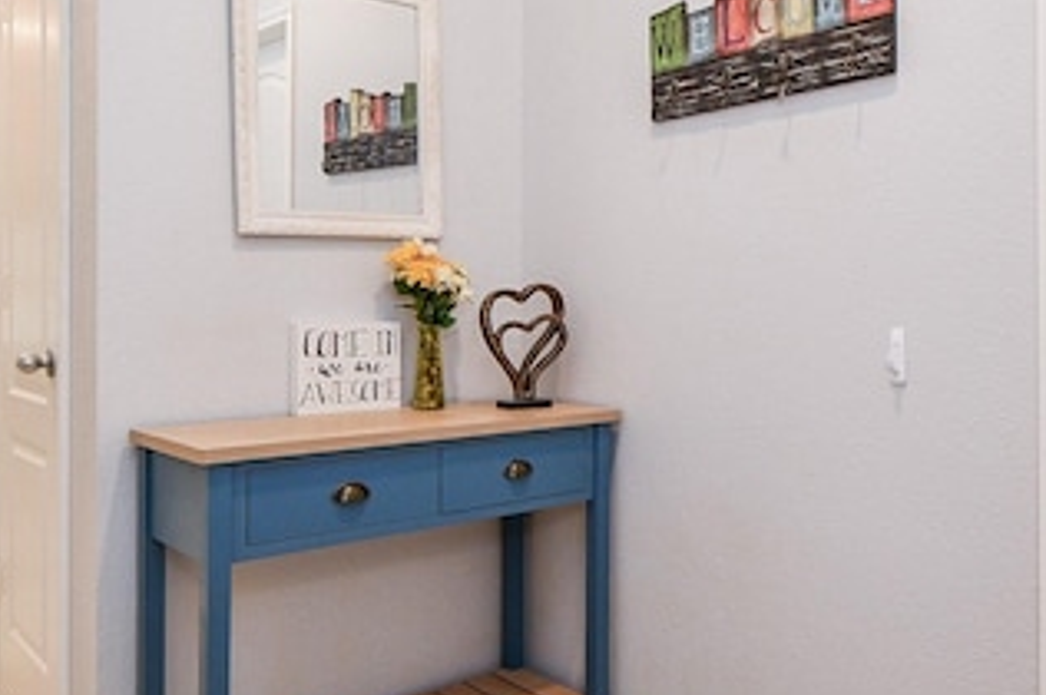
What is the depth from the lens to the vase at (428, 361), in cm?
235.2
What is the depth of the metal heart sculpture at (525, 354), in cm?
247.1
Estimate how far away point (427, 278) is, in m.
2.330
